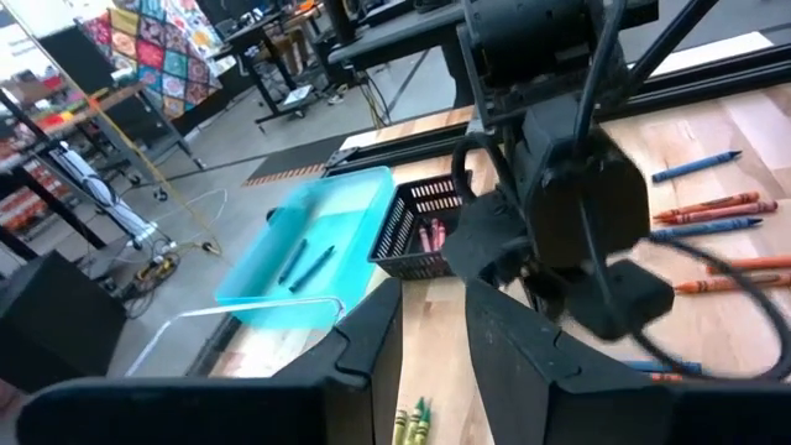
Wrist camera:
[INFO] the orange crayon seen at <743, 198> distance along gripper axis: 27.8 cm
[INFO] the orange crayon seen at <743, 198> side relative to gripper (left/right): Right
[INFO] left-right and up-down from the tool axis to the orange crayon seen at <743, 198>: 32.6 cm right, 5.1 cm down
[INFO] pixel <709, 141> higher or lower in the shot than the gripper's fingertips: Higher
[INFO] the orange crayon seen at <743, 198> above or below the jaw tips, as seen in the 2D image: Above
